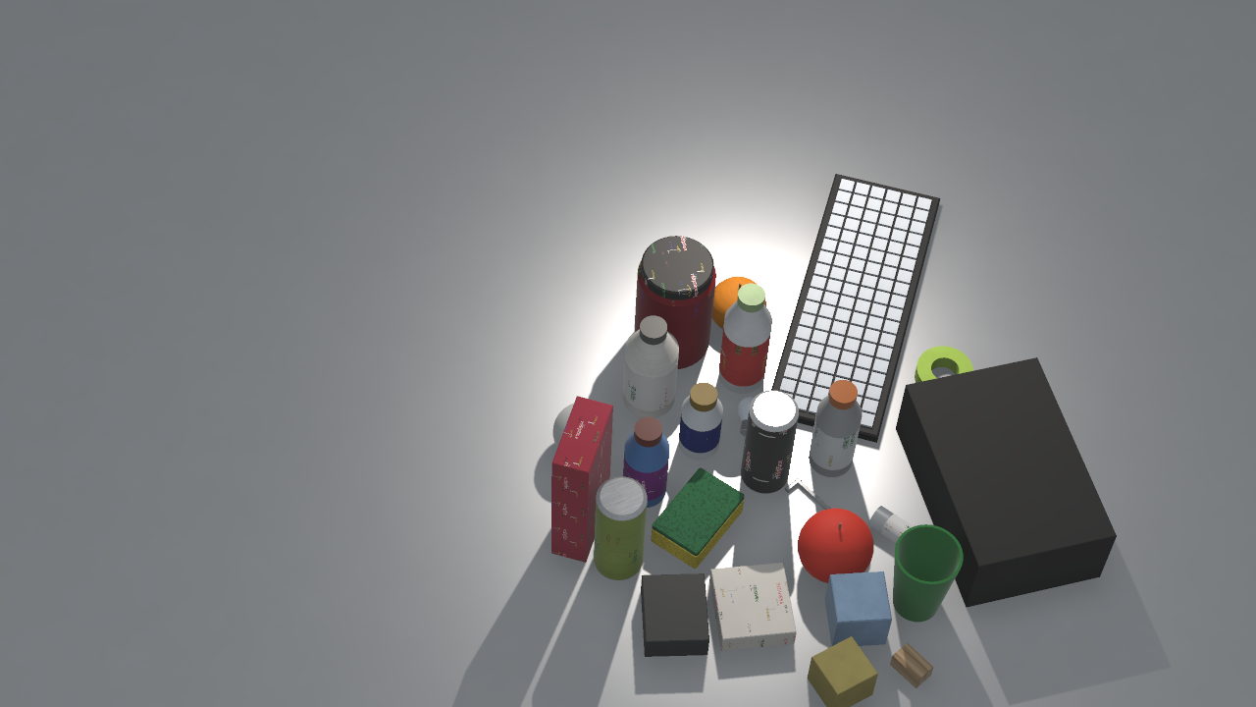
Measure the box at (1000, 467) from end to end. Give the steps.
True size ~ 25.2 cm
Edges: (963, 373), (1048, 588)
Apparent size = sqrt((1048 - 963)**2 + (588 - 373)**2) = 231 px
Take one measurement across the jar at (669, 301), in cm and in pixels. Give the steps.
True size ~ 8.6 cm
Edges: (636, 298), (713, 305)
Apparent size = sqrt((713 - 636)**2 + (305 - 298)**2) = 77 px
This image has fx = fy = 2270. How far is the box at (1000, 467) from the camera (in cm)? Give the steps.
Distance from the camera = focal length * true size / apparent size = 2270 * 25.2 / 231 = 247.6 cm
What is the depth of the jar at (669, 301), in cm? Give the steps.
Distance from the camera = focal length * true size / apparent size = 2270 * 8.6 / 77 = 253.5 cm
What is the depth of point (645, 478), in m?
2.444
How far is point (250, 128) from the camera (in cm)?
278.6
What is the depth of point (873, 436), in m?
2.542
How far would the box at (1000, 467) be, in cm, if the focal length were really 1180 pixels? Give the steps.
Distance from the camera = focal length * true size / apparent size = 1180 * 25.2 / 231 = 128.7 cm
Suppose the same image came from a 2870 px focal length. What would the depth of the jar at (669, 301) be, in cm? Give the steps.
Distance from the camera = focal length * true size / apparent size = 2870 * 8.6 / 77 = 320.5 cm
